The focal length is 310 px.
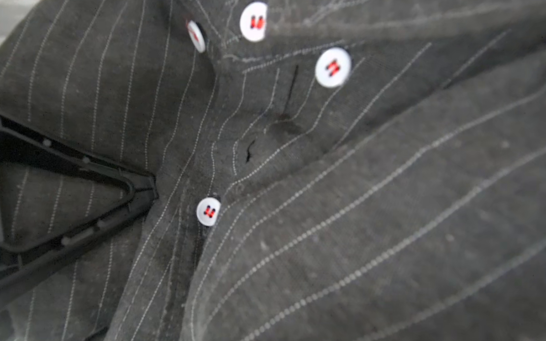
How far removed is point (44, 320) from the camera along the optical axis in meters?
0.095

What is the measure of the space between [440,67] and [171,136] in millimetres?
104

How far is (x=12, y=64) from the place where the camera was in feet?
0.352

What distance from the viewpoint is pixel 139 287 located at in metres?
0.111

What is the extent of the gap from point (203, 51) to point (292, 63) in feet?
0.175

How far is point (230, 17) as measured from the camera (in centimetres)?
11.5

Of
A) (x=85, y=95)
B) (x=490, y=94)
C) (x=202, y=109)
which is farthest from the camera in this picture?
(x=202, y=109)

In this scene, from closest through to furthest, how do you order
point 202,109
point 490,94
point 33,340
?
point 490,94
point 33,340
point 202,109

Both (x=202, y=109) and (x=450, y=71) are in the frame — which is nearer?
(x=450, y=71)

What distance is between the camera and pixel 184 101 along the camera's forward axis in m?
0.142

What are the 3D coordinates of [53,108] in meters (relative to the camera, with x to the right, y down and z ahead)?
(-0.089, -0.024, 0.112)

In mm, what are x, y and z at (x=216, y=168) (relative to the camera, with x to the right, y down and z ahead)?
(-25, 0, 129)

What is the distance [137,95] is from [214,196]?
0.055 meters

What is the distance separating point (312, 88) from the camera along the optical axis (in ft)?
0.339

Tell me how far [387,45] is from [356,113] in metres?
0.018

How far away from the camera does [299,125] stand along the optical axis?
0.358 feet

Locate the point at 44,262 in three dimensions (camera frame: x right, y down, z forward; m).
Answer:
(-0.069, 0.026, 0.082)

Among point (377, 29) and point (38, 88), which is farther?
point (38, 88)

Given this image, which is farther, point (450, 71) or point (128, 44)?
point (128, 44)

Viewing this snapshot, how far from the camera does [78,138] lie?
0.117 metres

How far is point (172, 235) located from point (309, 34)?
8.5cm

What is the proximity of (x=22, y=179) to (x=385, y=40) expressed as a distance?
122mm

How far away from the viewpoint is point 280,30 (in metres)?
0.101
